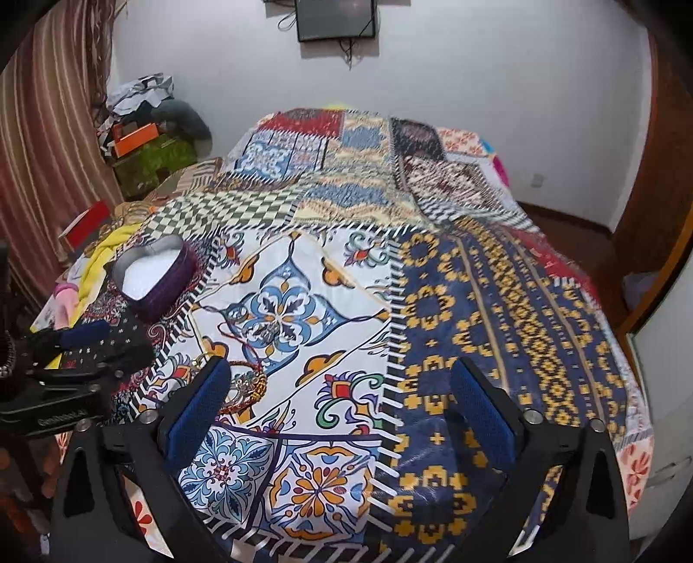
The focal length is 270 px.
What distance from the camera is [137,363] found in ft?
0.448

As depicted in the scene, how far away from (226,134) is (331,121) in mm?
1144

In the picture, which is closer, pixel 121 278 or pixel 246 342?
pixel 246 342

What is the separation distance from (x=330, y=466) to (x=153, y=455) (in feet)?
0.324

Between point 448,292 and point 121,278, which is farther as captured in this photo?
point 121,278

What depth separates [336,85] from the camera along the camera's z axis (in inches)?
44.99

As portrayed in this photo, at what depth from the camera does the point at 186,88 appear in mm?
1168

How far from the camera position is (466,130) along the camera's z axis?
118.0cm

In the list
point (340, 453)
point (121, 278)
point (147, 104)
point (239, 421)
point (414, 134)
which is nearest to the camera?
point (340, 453)

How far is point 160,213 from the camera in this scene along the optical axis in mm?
347

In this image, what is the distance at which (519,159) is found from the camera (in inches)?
47.16

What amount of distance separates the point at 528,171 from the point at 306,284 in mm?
1717

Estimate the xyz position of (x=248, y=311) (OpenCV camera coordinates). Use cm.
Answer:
(-8.1, 2.3, 23.4)

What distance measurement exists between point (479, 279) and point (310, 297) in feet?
0.473

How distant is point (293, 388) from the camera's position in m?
0.175

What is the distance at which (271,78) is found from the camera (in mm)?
1136

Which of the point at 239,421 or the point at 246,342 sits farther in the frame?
the point at 246,342

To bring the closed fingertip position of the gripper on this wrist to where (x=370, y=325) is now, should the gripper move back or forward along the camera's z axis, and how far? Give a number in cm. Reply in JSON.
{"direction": "forward", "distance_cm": 7.4}

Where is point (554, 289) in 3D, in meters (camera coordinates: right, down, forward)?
(0.186, 0.003, 0.174)

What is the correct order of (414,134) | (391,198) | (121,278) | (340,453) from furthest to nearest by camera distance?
(414,134), (391,198), (121,278), (340,453)

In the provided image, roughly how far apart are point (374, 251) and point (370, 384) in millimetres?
137

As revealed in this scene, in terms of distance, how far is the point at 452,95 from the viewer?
3.453 feet

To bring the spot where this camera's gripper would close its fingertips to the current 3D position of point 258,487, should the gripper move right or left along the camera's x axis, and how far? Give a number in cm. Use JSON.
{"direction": "left", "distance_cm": 4.5}

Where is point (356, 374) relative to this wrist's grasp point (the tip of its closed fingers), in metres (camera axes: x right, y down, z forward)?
(0.011, 0.020, 0.037)

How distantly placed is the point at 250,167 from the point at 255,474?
598 millimetres

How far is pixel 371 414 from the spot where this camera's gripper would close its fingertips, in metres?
0.038

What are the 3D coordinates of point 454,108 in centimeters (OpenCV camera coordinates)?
(62.6, -95.7, 110.6)
